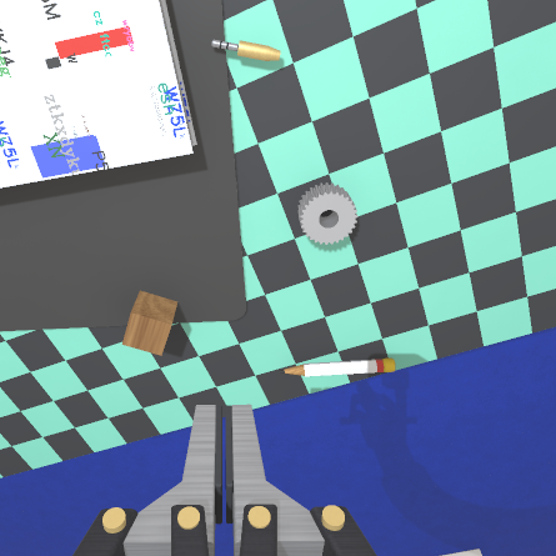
Is the gripper's aim off the gear at (331, 223) by no more than 3 centimetres? (Y/N) Answer: N
how much sideways and how much vertical for the gripper to target the plug at (250, 50)
Give it in centimetres. Answer: Go 1 centimetre right and 9 centimetres up.
For alignment with the pencil at (342, 367), would you move the gripper left or right? Answer: From what I can see, right.
If the jaws kept going straight ahead, would they pass within 4 centimetres of the block at (150, 322)? (Y/N) Answer: N
In this picture, how far from the camera is the gear at (331, 223)? Give it in centimetres. Answer: Its depth is about 28 centimetres.
From the wrist camera, does the point at (305, 6) show up left or right of the gripper? Answer: Looks like right.
